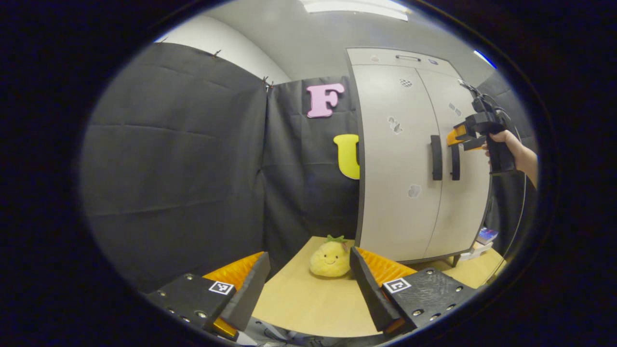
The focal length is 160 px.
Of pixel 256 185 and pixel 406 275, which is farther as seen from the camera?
pixel 256 185

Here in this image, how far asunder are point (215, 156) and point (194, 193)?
253 mm

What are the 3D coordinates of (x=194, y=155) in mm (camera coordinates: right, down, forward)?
(-559, -119, 616)

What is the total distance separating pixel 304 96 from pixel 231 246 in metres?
1.28

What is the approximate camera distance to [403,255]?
39.1 centimetres

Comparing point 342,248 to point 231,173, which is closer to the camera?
point 342,248

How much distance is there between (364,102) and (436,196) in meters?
0.41

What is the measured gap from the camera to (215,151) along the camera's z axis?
728 mm

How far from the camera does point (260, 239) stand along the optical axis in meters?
0.97

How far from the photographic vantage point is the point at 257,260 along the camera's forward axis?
0.404 feet

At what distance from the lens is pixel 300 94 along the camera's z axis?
1.04 meters

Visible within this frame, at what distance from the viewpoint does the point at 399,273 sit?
80 mm

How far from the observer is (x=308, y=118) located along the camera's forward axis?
1.01 meters

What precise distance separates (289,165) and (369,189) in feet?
2.23

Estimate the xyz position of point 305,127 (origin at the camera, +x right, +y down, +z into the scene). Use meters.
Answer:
(-0.011, -0.380, 1.018)

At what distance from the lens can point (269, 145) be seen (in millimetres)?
1054

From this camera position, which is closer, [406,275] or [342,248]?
[406,275]

